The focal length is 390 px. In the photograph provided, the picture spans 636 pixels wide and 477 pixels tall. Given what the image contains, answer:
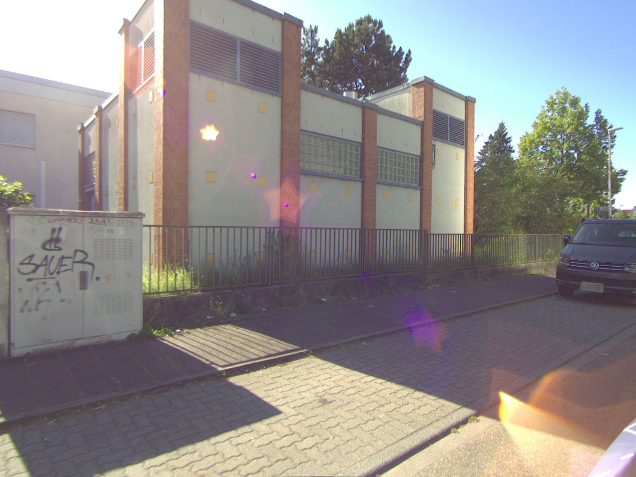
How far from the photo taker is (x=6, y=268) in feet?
13.9

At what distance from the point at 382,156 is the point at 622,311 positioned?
22.1ft

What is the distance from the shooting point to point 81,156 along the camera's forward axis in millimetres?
13703

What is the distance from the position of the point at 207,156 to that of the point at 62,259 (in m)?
4.00

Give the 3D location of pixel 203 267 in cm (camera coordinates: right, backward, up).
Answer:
(-204, -706, -49)

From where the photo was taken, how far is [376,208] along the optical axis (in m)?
11.3

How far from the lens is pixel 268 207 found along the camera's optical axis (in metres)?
9.07

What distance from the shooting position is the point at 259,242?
29.1 feet

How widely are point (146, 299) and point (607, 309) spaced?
8.88m

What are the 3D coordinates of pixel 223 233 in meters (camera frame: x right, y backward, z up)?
(-2.00, -8.34, 0.09)

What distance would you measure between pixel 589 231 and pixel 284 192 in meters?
8.47

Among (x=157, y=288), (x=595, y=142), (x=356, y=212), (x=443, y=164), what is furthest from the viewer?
(x=595, y=142)

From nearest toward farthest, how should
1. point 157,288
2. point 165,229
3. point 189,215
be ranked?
point 157,288
point 165,229
point 189,215

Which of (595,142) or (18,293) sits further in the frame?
(595,142)

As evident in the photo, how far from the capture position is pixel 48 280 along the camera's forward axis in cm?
450

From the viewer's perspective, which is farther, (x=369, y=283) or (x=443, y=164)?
(x=443, y=164)

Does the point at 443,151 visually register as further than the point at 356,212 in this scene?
Yes

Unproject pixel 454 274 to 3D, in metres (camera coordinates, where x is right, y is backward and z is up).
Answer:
(3.87, -11.17, -0.97)

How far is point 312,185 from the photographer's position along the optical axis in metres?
9.83

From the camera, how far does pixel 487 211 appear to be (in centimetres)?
1882

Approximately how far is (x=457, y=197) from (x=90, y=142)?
12.6 metres

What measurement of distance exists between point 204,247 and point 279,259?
184 centimetres

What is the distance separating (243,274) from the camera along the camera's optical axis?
294 inches
